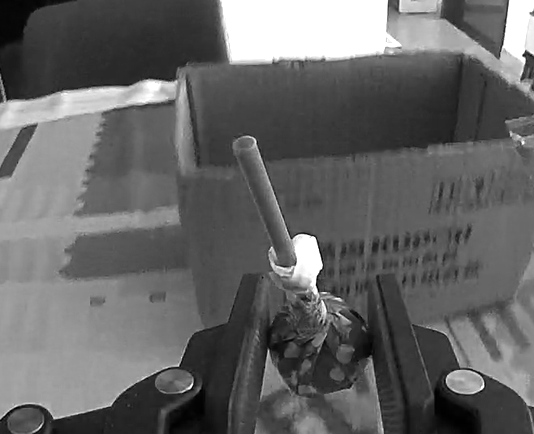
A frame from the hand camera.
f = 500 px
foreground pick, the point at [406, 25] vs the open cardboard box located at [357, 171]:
the open cardboard box located at [357, 171]
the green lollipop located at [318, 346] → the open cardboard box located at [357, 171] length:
0.159 m
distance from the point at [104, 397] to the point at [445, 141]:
0.342 m
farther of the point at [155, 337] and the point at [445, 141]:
the point at [445, 141]
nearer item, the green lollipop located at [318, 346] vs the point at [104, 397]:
the green lollipop located at [318, 346]
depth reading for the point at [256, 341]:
0.096 m
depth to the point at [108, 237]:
0.443 m
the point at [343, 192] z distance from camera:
0.258 m
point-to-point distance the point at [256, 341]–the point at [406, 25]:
3.497 m
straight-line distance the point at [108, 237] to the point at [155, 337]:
0.130 m
